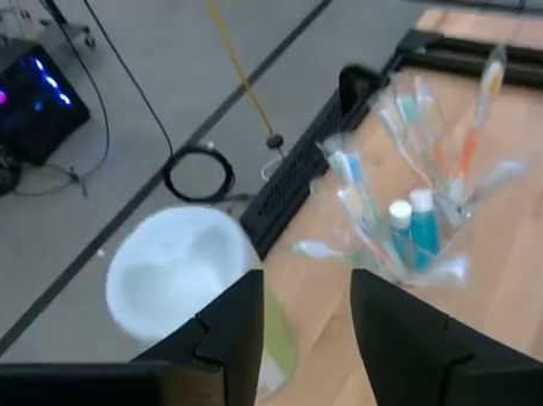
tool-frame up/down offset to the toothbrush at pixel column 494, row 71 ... 6 cm up
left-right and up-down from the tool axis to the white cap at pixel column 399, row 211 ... 12 cm right, 7 cm down
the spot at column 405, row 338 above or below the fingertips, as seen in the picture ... below
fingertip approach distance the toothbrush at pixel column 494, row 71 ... 30 cm
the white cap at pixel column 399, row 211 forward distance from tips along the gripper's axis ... 26 cm
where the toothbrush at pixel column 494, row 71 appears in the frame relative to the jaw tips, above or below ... above
